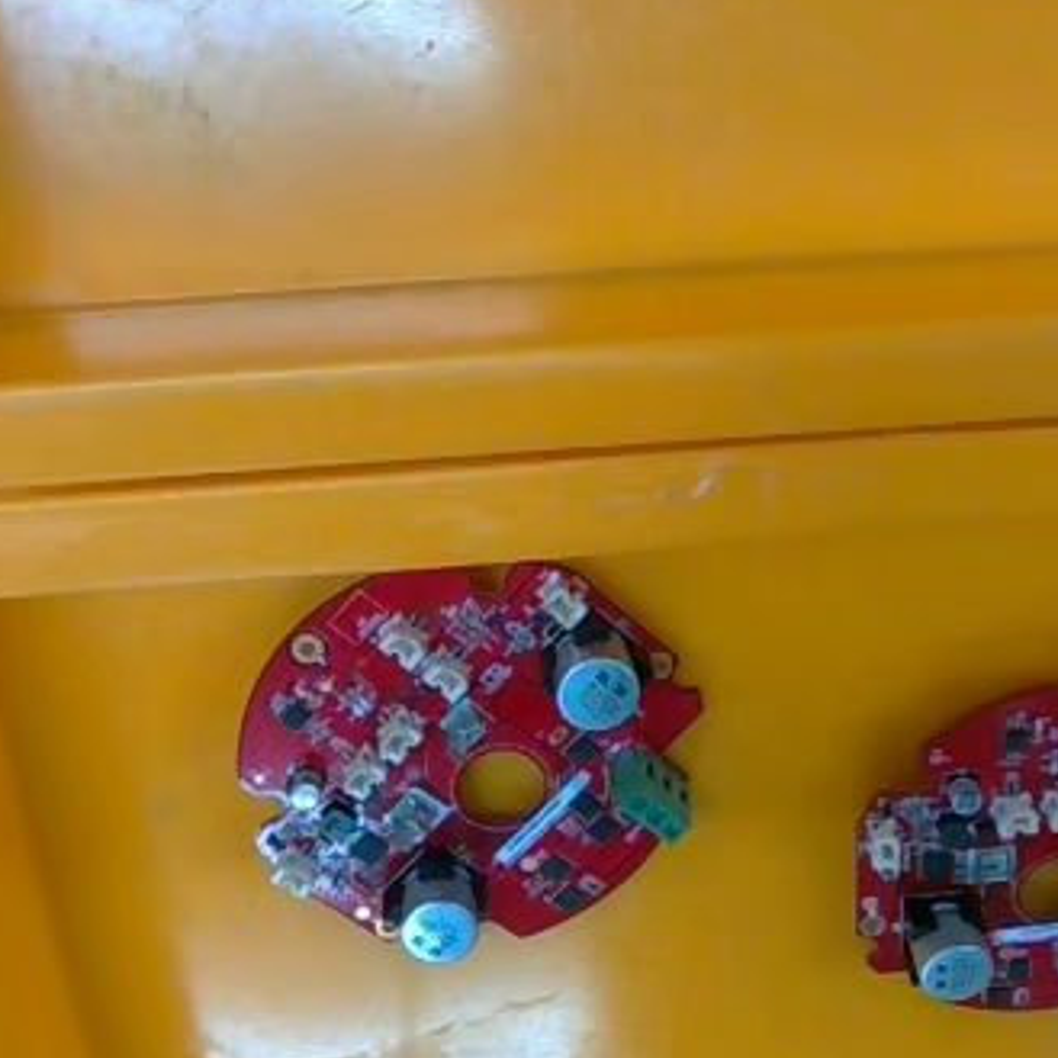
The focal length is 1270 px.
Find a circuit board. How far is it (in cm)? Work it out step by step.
Location: (361, 738)
Opposite edges: (239, 755), (666, 746)
Apparent span = sqrt((666 - 239)^2 + (755 - 746)^2) = 427 px
Physical span: about 8.8 cm
Distance from the camera = focal length * physical span / apparent span = 1270 * 8.8 / 427 = 26.2 cm
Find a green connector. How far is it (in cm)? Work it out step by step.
Location: (657, 795)
Opposite edges: (613, 772), (689, 813)
Apparent span = sqrt((689 - 613)^2 + (813 - 772)^2) = 86 px
Physical span: about 1.9 cm
Distance from the camera = focal length * physical span / apparent span = 1270 * 1.9 / 86 = 28.1 cm
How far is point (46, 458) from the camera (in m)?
0.18
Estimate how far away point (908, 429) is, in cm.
18.7
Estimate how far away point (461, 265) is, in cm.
23.6
